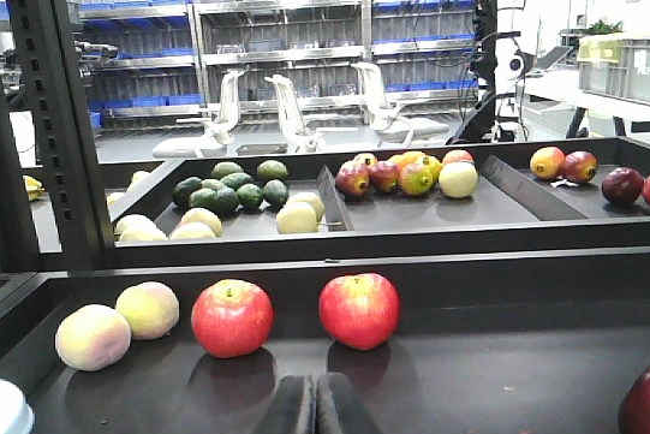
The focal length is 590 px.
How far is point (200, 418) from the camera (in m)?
0.615
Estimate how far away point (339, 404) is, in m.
0.103
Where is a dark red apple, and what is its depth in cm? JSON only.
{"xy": [357, 303], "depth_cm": 69.4}
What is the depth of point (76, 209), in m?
0.825
